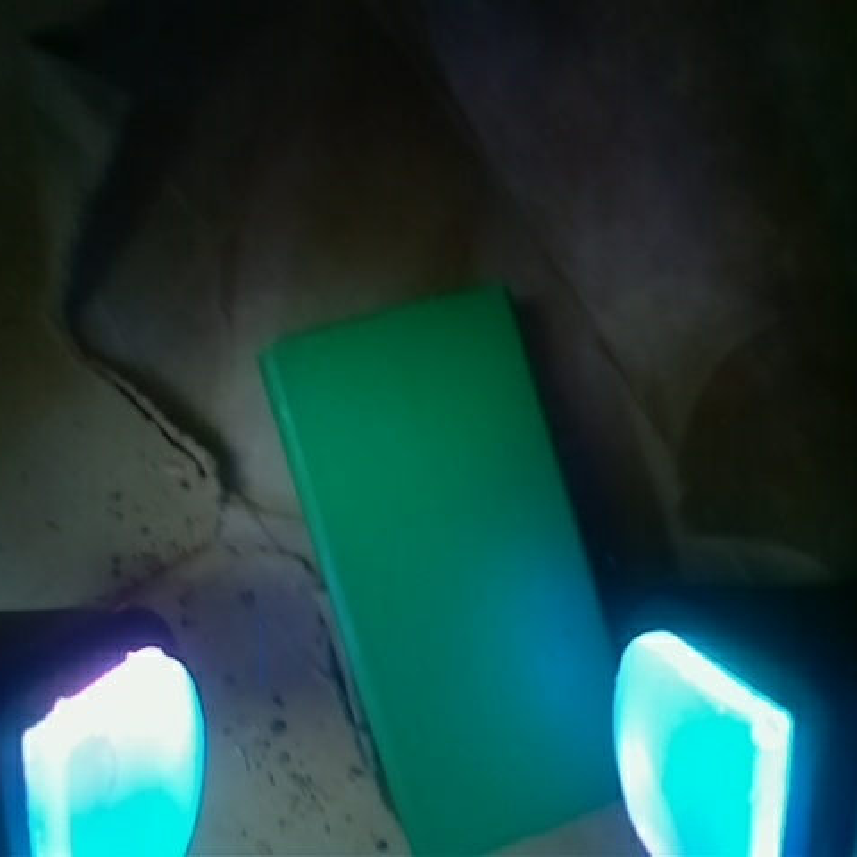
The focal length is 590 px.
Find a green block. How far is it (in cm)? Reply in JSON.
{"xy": [409, 418], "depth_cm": 6.7}
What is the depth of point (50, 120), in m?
0.09
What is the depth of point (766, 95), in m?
0.09
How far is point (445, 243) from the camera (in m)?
0.09
